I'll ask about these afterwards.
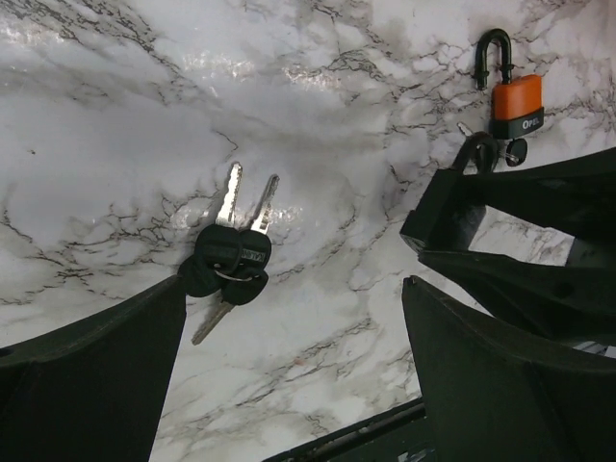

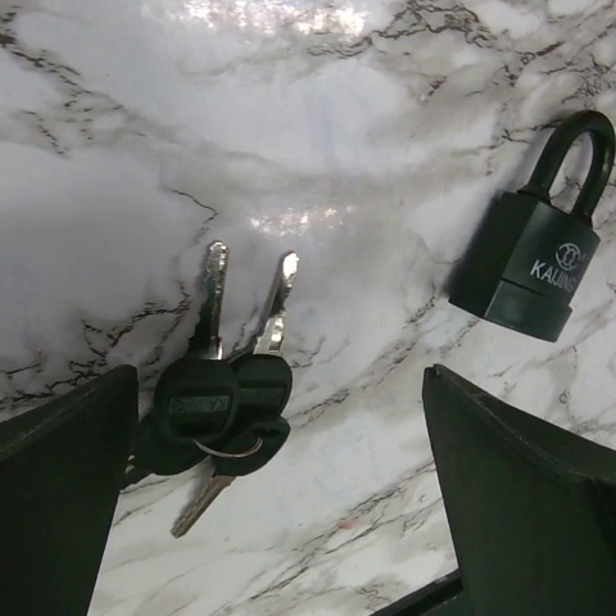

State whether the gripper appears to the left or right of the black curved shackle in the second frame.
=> Left.
